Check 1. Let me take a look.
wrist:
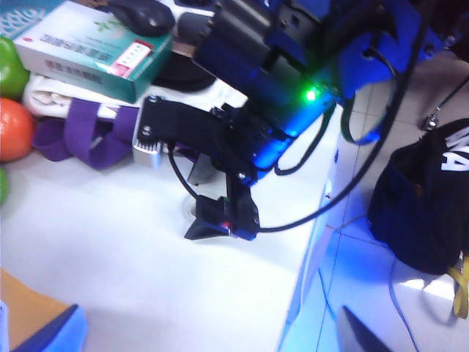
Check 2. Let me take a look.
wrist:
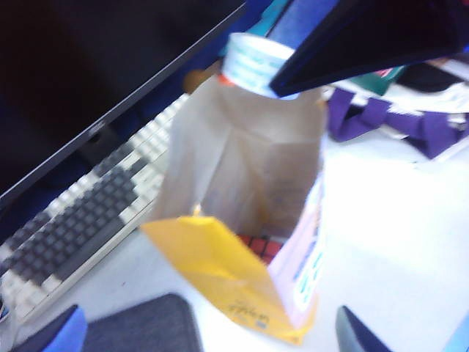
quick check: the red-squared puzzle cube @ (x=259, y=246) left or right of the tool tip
right
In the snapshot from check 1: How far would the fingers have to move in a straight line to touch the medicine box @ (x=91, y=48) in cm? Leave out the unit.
38.6
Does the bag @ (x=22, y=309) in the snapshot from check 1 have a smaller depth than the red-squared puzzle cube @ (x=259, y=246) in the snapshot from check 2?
yes
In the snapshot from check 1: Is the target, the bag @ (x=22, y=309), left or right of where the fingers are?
left
